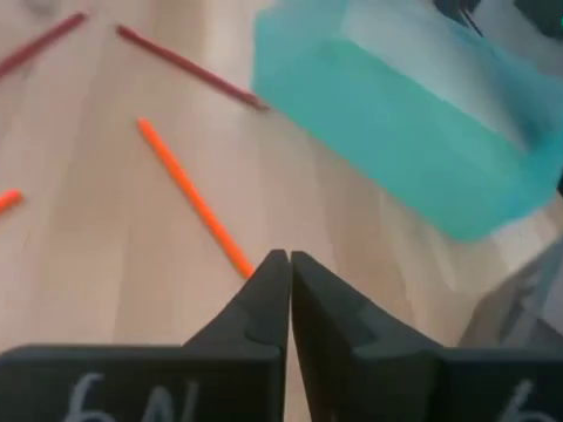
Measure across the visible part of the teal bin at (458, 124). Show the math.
True size ≈ 25.2 cm
Edges: (257, 20), (556, 185)
Size in the image = √((556 − 257)² + (185 − 20)²) = 342 px
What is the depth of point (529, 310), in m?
0.183
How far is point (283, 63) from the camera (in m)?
0.319
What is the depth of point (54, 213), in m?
0.247
